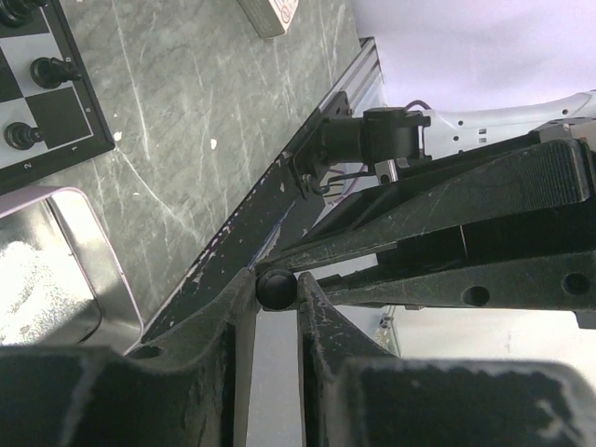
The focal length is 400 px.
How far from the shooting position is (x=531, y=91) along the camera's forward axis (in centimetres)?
68.9

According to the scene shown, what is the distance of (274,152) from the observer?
48.7cm

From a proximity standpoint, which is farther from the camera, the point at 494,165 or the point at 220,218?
the point at 220,218

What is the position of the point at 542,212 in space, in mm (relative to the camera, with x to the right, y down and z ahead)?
(91, -4, 150)

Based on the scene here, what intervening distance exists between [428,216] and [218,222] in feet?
0.936

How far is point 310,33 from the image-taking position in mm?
547

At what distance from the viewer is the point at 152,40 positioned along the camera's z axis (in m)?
0.324

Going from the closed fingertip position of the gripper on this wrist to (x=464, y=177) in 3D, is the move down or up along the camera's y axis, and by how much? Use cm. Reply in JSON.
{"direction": "up", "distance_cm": 3.6}

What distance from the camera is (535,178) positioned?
0.142 metres

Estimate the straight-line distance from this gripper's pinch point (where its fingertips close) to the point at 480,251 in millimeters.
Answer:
82

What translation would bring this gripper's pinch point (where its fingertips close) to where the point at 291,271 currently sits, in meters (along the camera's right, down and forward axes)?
(0.005, 0.000, 0.007)

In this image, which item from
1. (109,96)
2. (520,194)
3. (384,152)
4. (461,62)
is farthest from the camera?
(461,62)

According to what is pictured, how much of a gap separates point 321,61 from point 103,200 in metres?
0.399

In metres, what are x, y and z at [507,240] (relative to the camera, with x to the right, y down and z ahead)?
(0.082, 0.007, 0.157)

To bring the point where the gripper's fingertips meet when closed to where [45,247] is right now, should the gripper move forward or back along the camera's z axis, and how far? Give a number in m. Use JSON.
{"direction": "forward", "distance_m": 0.108}

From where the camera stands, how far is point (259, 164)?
0.461 m

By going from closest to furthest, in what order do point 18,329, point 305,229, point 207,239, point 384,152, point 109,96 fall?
point 18,329 < point 109,96 < point 207,239 < point 384,152 < point 305,229

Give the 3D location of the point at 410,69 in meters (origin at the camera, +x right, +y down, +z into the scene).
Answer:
(0.210, -0.289, 0.754)

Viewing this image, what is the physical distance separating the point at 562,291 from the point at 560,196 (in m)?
0.033

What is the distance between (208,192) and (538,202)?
0.993 ft

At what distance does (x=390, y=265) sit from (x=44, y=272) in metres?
0.223

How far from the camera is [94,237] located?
26.1 cm

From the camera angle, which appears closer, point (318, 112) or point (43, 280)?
point (43, 280)

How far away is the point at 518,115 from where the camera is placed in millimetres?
462

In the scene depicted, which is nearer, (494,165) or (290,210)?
(494,165)

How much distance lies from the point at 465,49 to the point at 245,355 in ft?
2.433

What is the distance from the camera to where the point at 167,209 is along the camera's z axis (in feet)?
1.143
